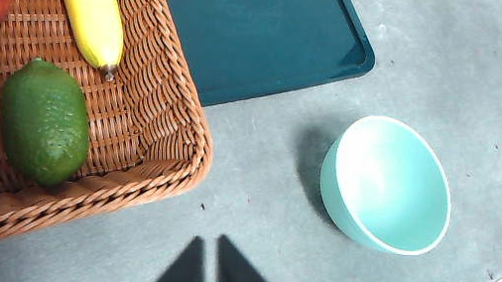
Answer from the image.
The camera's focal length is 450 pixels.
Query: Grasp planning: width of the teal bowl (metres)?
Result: 0.118
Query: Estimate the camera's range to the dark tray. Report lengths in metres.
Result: 0.460
